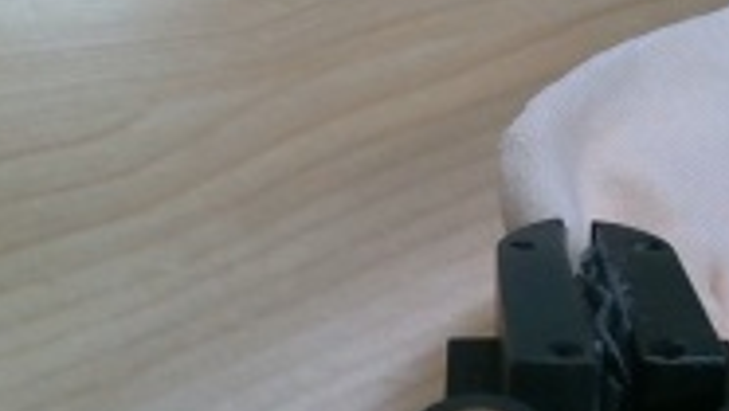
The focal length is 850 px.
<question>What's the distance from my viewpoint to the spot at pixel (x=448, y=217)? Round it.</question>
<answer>18 cm</answer>
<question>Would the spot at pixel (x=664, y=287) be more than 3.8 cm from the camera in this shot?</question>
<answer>yes</answer>
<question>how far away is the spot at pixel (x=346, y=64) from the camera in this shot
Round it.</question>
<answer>20 cm</answer>
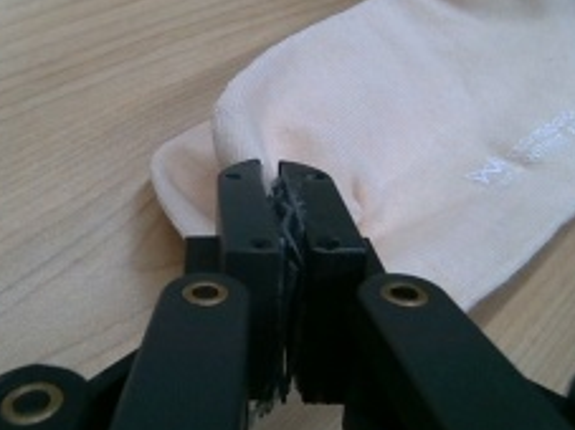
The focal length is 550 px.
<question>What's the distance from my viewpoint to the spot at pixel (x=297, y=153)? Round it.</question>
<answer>12 cm</answer>
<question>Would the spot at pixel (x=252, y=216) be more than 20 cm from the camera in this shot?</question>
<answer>no</answer>
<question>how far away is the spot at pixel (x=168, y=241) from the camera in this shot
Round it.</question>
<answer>13 cm</answer>
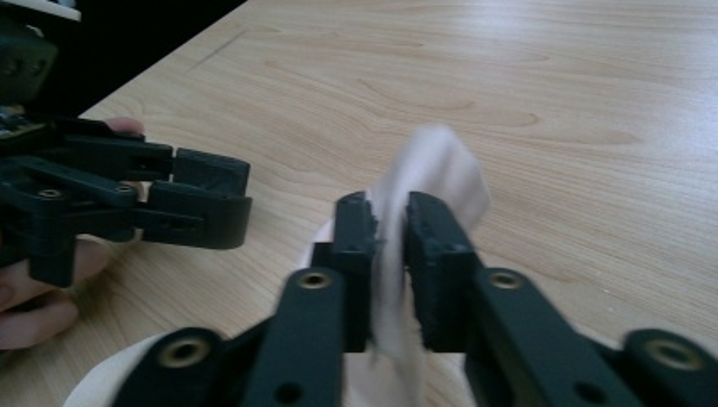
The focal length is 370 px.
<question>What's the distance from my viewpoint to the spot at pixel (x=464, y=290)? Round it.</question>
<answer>7 cm</answer>
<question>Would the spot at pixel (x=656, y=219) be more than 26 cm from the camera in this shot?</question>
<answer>no</answer>
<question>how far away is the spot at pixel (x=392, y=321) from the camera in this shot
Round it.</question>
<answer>9 cm</answer>
